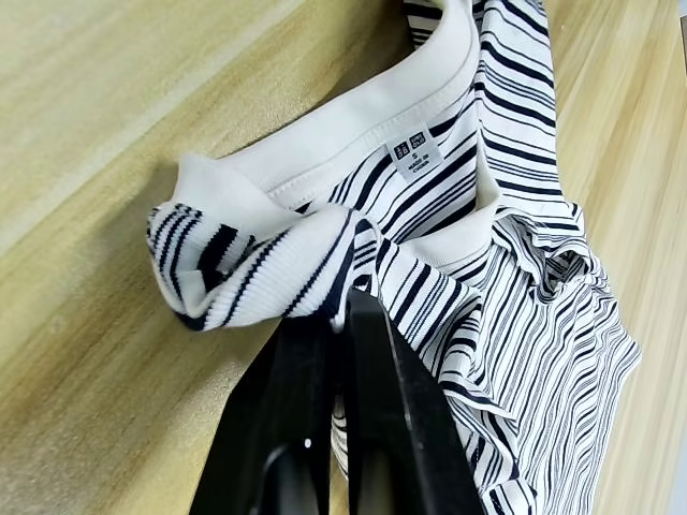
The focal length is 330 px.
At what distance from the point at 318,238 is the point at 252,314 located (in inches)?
0.86

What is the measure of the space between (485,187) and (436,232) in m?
0.032

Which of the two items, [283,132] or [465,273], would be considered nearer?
[283,132]

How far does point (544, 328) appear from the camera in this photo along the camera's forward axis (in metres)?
0.205

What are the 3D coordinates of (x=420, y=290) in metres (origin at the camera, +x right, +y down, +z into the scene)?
(0.031, 0.005, 0.128)

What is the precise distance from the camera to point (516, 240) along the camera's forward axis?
17.5 cm

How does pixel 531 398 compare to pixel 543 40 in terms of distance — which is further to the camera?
pixel 531 398

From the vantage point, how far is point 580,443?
0.799 ft

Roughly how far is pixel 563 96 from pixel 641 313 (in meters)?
0.257

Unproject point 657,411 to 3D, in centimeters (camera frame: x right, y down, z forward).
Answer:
(38.6, 16.5, 39.2)

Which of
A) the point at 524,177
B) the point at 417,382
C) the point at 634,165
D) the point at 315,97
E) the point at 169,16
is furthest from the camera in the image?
the point at 634,165

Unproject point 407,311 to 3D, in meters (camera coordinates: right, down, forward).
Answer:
(0.026, 0.014, 0.127)

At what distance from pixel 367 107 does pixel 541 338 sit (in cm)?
17.6

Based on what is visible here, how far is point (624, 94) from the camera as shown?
0.941 feet

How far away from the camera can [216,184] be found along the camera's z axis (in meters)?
0.080

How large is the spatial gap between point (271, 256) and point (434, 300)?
8.4cm

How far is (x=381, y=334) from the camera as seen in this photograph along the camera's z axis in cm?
6.6

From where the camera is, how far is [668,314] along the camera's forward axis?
0.402 m

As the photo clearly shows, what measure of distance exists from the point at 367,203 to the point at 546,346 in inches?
6.63

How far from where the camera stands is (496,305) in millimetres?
169

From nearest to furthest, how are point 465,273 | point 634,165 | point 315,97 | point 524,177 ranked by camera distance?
point 315,97 → point 465,273 → point 524,177 → point 634,165

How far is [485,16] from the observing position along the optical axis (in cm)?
14.3

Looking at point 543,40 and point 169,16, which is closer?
point 169,16
